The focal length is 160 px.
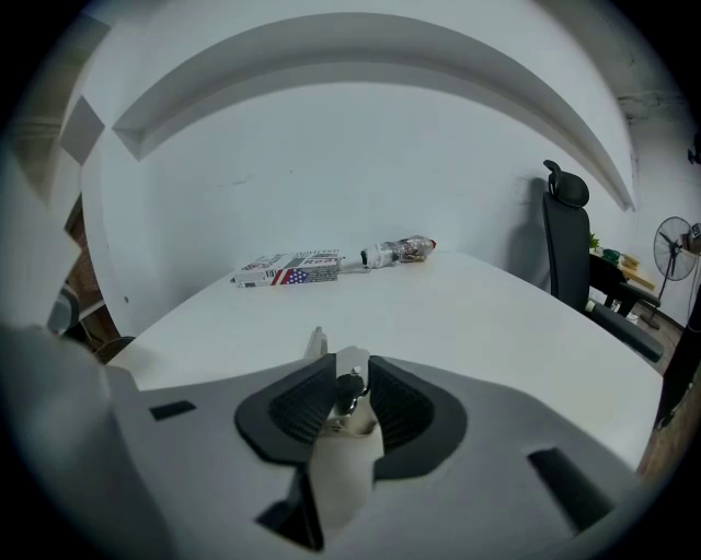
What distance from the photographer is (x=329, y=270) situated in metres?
0.364

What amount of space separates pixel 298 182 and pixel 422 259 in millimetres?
428

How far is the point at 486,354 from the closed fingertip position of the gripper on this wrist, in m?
0.166

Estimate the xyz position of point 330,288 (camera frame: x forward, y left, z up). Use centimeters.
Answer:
(33.6, 4.4, -2.5)

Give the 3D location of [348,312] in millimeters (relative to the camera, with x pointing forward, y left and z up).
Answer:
(252, 4, -56)

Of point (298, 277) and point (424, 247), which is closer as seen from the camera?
point (298, 277)

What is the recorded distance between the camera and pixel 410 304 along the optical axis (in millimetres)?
257

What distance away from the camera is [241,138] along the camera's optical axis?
37.0cm

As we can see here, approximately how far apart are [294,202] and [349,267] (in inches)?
10.54

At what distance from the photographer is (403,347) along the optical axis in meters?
0.176

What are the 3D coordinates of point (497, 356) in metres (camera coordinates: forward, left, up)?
(0.138, -0.163, -0.089)

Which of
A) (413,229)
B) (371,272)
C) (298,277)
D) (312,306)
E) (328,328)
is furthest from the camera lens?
(413,229)

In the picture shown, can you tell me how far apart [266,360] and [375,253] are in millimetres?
332

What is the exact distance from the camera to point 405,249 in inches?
16.88

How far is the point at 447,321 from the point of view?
20.8 cm

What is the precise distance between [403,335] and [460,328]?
79 mm

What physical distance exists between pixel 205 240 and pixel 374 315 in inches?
25.07

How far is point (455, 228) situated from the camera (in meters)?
0.509

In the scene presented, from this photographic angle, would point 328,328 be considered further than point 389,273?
No

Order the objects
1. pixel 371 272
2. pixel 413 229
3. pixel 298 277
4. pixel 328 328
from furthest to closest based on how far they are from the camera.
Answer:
pixel 413 229 → pixel 371 272 → pixel 298 277 → pixel 328 328

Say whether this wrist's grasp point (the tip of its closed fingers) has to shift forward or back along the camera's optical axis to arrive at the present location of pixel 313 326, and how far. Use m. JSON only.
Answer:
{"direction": "forward", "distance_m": 0.118}

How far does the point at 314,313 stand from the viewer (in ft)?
0.836

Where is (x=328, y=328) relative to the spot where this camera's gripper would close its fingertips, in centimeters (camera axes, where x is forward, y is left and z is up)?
(11.1, 2.5, -1.9)

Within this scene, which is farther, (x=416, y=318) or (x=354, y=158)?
(x=354, y=158)

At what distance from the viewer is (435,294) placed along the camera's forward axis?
0.278 meters

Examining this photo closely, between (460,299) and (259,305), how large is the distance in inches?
14.33

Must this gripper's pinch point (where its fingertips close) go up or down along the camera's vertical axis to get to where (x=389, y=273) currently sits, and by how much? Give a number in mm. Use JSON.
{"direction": "up", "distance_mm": 58}
